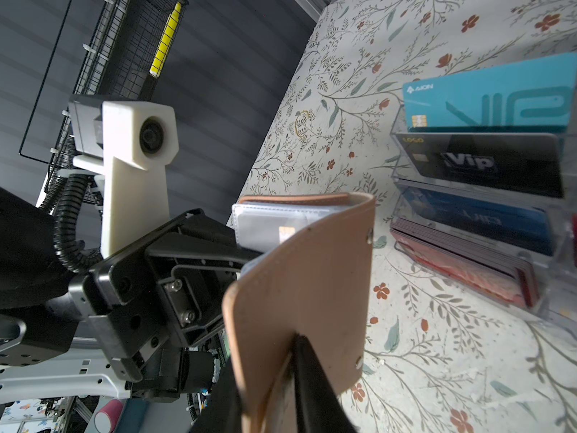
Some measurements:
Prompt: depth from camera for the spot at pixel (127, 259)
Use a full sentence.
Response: Along the camera's viewing axis, the spot at pixel (127, 259) is 4.8 inches out.

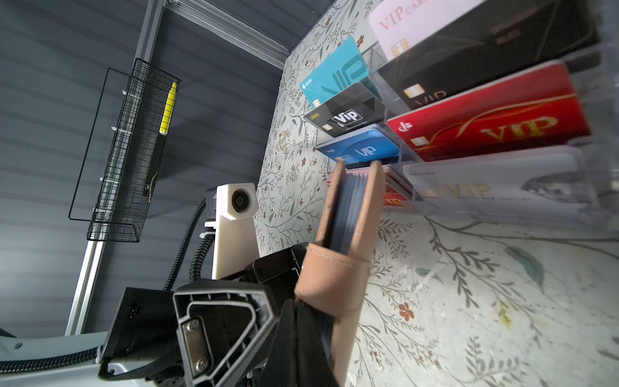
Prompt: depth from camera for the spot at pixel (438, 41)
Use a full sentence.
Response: Along the camera's viewing axis, the spot at pixel (438, 41) is 4.6 inches out.

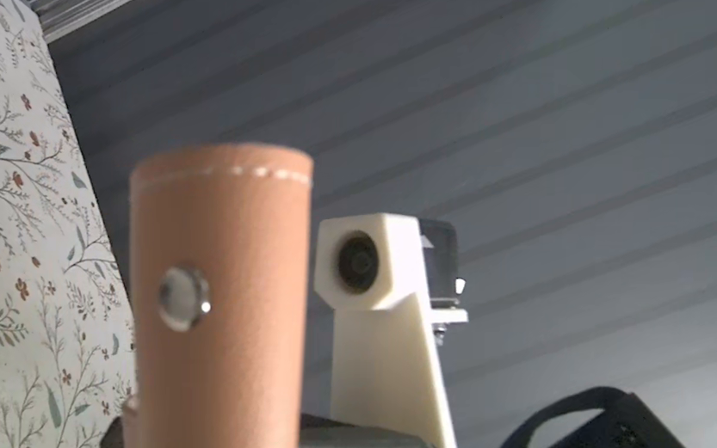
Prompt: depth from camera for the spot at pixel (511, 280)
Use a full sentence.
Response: Along the camera's viewing axis, the spot at pixel (511, 280) is 27.3 inches out.

